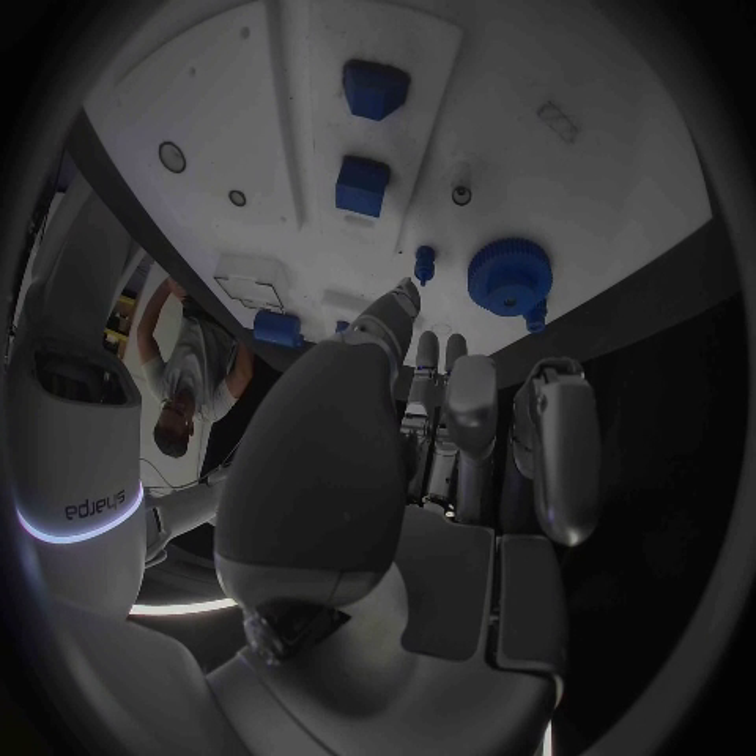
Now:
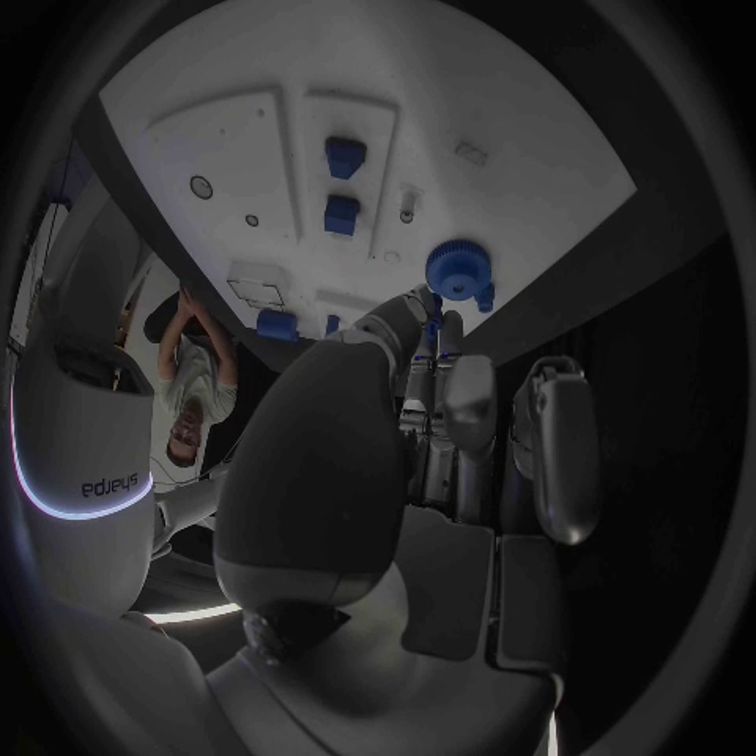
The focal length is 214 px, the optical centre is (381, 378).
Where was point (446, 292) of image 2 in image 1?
[494, 305]
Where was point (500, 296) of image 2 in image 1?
[550, 314]
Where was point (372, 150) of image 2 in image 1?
[418, 86]
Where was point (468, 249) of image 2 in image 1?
[531, 253]
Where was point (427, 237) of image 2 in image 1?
[479, 229]
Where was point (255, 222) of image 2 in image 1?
[242, 201]
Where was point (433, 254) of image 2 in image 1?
[483, 254]
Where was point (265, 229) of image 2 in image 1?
[255, 209]
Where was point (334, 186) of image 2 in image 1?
[353, 142]
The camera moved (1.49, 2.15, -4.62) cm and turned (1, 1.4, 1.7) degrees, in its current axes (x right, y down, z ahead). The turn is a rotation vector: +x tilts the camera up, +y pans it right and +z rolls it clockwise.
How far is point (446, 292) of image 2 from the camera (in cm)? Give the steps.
Same point in image 1: (494, 305)
Lens distortion: too large to triangulate
Estimated depth ≈ 18.0 cm
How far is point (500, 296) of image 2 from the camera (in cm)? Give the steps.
Same point in image 1: (550, 314)
Lens distortion: too large to triangulate
Estimated depth ≈ 19.3 cm
